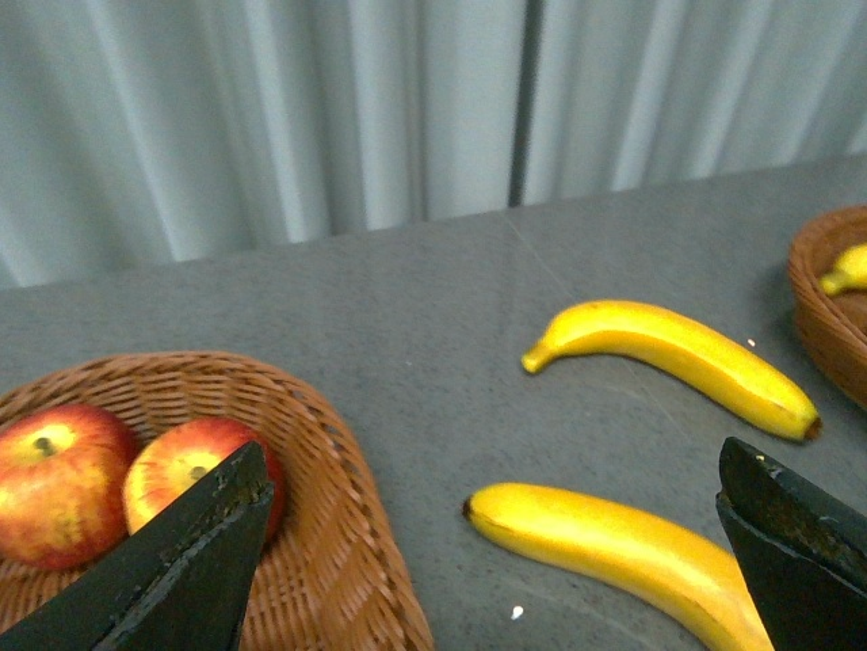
> Going by the picture, should the banana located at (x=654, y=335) be shifted left or right to make it less off-centre?
left
> To slide the banana to the nearest side edge of the photo, which way should it move, left or right?
right
